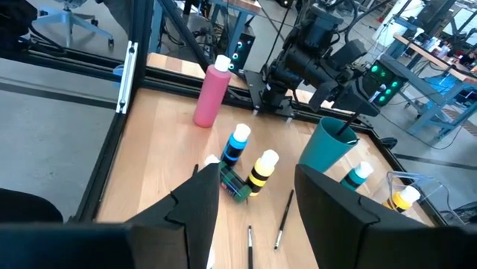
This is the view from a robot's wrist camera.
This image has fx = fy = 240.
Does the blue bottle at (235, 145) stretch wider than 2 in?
no
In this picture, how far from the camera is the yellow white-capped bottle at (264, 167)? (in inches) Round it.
about 16 in
